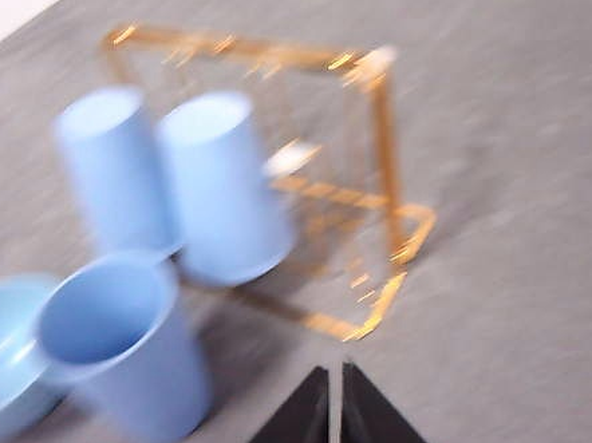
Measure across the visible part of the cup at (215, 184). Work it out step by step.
Real size ≈ 12.7 cm
Edges: (188, 102), (248, 280)
Size in the image = sqrt((248 - 188)^2 + (280 - 102)^2) = 188 px
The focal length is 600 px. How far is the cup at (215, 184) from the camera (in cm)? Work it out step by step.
Depth = focal length * real size / size in the image = 600 * 12.7 / 188 = 40.5 cm
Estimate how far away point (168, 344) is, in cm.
33.4
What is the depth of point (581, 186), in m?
0.476
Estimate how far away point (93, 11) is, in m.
0.937
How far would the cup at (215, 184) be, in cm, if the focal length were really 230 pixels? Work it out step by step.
Depth = focal length * real size / size in the image = 230 * 12.7 / 188 = 15.5 cm
